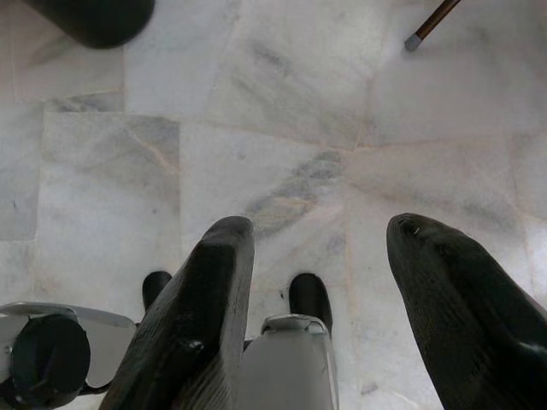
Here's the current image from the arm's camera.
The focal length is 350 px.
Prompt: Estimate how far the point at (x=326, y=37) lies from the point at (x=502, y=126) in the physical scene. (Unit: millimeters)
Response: 389

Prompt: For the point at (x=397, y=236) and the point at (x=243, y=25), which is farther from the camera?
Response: point at (x=243, y=25)

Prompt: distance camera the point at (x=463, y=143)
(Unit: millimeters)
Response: 667

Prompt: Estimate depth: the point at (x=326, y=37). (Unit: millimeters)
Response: 722

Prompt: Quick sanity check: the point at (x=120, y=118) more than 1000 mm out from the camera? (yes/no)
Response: no

